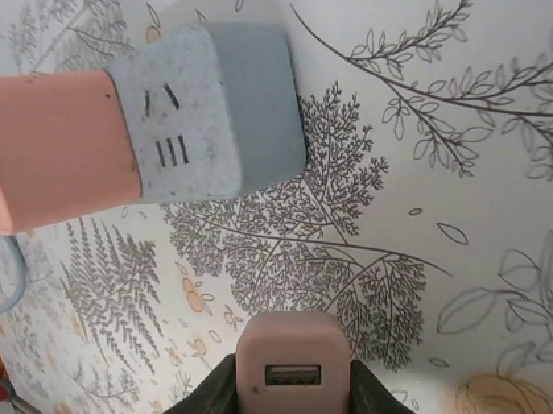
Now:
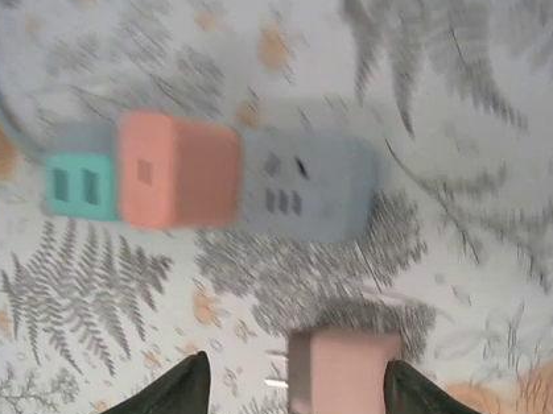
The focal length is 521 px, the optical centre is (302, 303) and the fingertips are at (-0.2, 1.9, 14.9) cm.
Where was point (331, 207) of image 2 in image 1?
[213, 140]
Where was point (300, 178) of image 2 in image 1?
[174, 110]
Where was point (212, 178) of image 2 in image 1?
[67, 146]
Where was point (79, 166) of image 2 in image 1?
out of view
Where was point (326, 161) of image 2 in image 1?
[188, 75]
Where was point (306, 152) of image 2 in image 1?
[168, 70]
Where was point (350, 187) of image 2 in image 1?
[226, 104]
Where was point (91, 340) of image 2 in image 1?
[130, 339]
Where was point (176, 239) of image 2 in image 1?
[148, 217]
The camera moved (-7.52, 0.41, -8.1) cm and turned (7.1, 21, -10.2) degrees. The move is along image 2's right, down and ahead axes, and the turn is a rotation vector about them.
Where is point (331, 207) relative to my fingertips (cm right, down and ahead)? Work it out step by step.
Match in image 1: (213, 140)
Lens distortion: small
Corrected for the turn = (213, 140) rotated by (-7.1, -21, 10.2) degrees = (31, 160)
Disparity in x = 31 − 331 = -300 px
Pixels from centre = 31 − 302 = -271 px
Depth = (focal length × move right − pixels from centre × move ahead) ÷ disparity = (521 × (-7.52) − (-271) × (-8.1)) ÷ (-300) = (-3917.92 − 2195.1) ÷ (-300) = -6113.02 ÷ (-300) = 20.4 cm
Right of the camera = (x − centre x) × depth ÷ focal length = (331 − 302) × 20.4 ÷ 521 = 1.1 cm
Down from the camera = (y − centre y) × depth ÷ focal length = (207 − 303) × 20.4 ÷ 521 = -3.8 cm
From the fingertips = (right, down, depth) − fingertips = (1.1, -3.8, 20.4) − (-0.2, 1.9, 14.9) = (1.3, -5.7, 5.5) cm
Between the fingers? no
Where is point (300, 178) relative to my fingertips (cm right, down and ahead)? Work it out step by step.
Match in image 1: (174, 110)
Lens distortion: small
Corrected for the turn = (174, 110) rotated by (-7.1, -21, 10.2) degrees = (-9, 116)
Disparity in x = -9 − 300 = -309 px
Pixels from centre = -9 − 302 = -311 px
Depth = (focal length × move right − pixels from centre × move ahead) ÷ disparity = (521 × (-7.52) − (-311) × (-8.1)) ÷ (-309) = (-3917.92 − 2519.1) ÷ (-309) = -6437.02 ÷ (-309) = 20.8 cm
Right of the camera = (x − centre x) × depth ÷ focal length = (300 − 302) × 20.8 ÷ 521 = -0.1 cm
Down from the camera = (y − centre y) × depth ÷ focal length = (178 − 303) × 20.8 ÷ 521 = -5.0 cm
From the fingertips = (right, down, depth) − fingertips = (-0.1, -5.0, 20.8) − (-0.2, 1.9, 14.9) = (0.1, -6.9, 5.9) cm
Between the fingers? no
